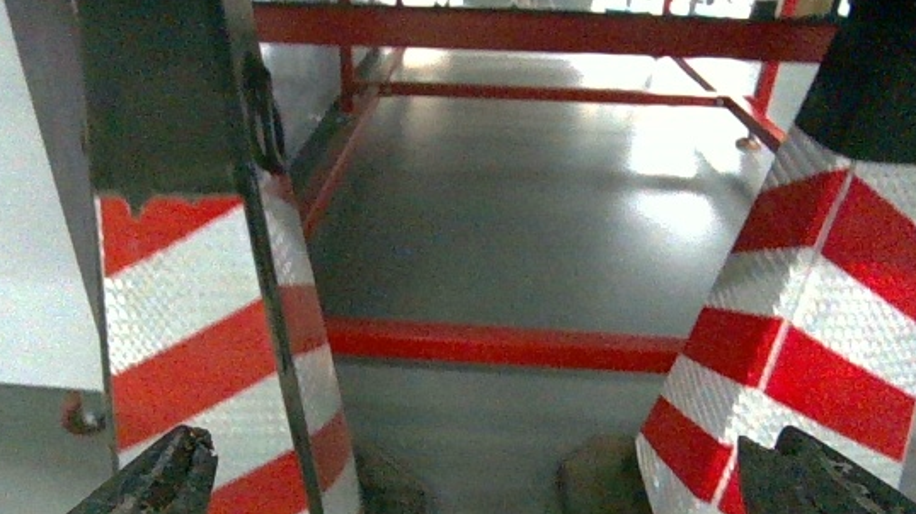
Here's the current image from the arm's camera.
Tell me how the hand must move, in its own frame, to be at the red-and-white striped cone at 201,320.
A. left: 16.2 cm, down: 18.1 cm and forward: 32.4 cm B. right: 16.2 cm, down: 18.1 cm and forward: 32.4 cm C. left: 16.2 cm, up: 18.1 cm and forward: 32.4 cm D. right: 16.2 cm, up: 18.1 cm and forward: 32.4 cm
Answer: A
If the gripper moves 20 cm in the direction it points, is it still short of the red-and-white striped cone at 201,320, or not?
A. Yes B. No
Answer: A
